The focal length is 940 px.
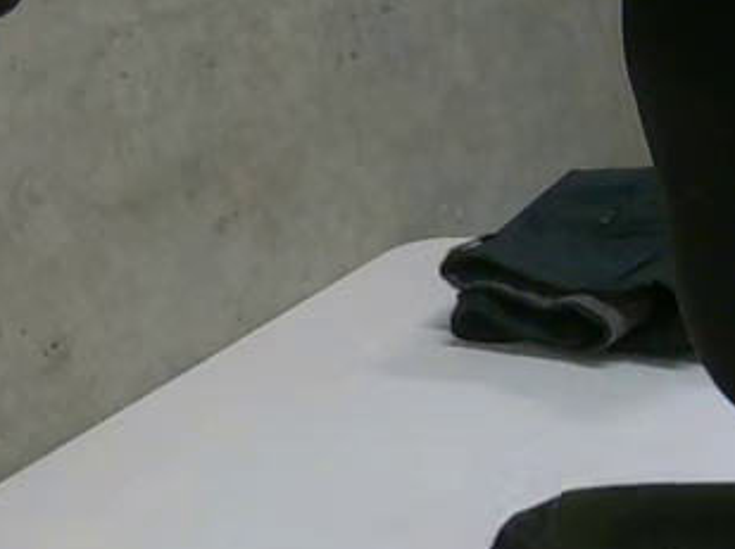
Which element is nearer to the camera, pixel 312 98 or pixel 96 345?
pixel 96 345

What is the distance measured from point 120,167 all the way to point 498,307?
335 mm

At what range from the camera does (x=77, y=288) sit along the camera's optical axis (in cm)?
74.4

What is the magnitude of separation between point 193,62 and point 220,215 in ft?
0.46

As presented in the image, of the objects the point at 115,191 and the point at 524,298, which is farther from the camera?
the point at 115,191

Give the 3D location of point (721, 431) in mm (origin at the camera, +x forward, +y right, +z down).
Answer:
(519, 187, 84)

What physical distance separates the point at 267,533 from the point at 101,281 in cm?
32.2

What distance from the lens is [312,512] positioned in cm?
53.5

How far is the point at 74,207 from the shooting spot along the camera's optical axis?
74.2 centimetres

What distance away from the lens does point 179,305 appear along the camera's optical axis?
0.82 m

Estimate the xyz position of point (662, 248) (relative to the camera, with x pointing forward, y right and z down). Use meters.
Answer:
(0.636, 0.191, -0.017)

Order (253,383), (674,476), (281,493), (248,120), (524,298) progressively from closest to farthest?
(674,476)
(281,493)
(524,298)
(253,383)
(248,120)

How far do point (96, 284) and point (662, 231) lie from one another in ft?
1.43

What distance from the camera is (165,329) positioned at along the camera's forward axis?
80.9 centimetres

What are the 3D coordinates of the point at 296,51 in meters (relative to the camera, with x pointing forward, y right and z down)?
(0.921, -0.071, -0.220)

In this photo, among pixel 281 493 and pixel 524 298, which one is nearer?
pixel 281 493

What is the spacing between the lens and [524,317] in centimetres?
65.9

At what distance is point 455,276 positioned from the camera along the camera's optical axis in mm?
707

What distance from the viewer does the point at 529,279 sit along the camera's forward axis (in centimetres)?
65.2

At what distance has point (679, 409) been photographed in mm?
550

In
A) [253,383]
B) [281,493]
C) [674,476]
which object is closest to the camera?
[674,476]

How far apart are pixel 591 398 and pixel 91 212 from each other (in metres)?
0.42

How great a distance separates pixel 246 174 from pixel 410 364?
0.28 m
